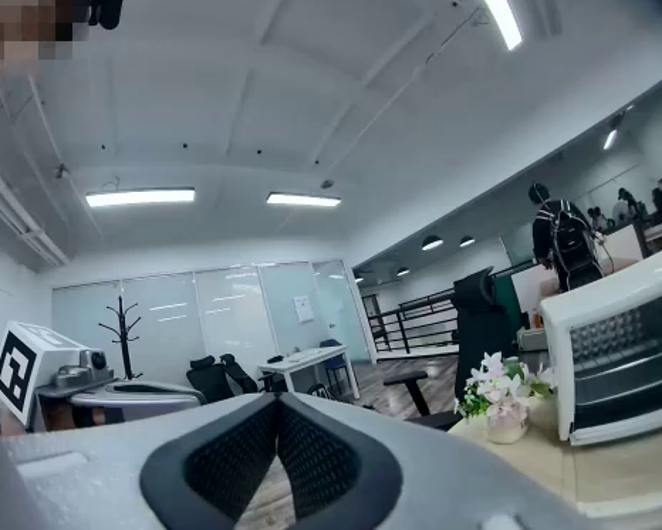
depth reading for point [284, 141]: 2.9m
depth reading for point [253, 104]: 2.3m
depth reading for point [254, 355]: 2.9m
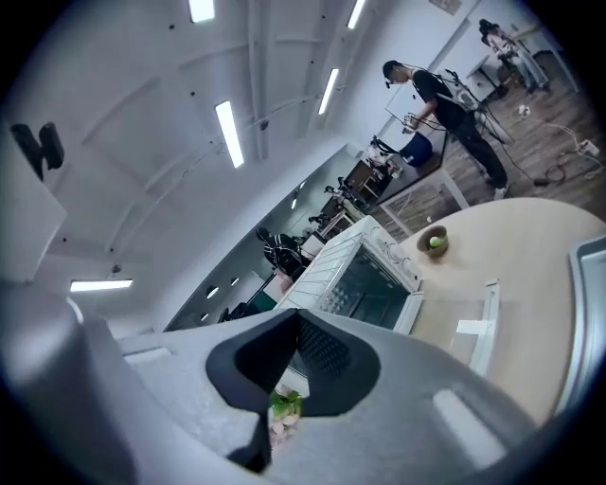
depth reading for point [316, 122]: 4.0m
depth reading for point [240, 272]: 4.2m
depth reading for point [282, 151]: 3.8m
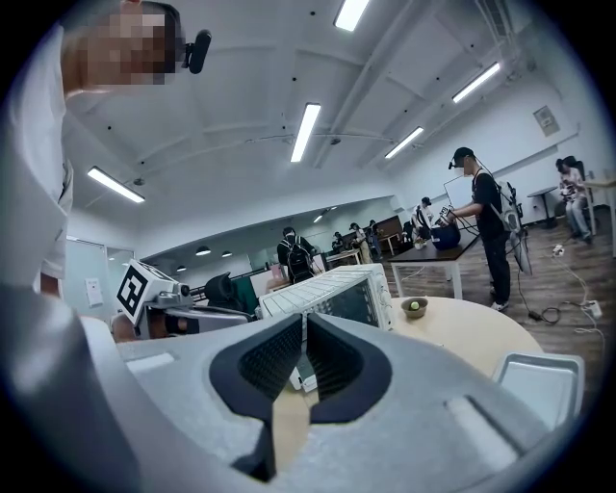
depth reading for point [221, 142]: 2.3m
depth reading for point [180, 169]: 2.4m
depth reading for point [332, 127]: 2.7m
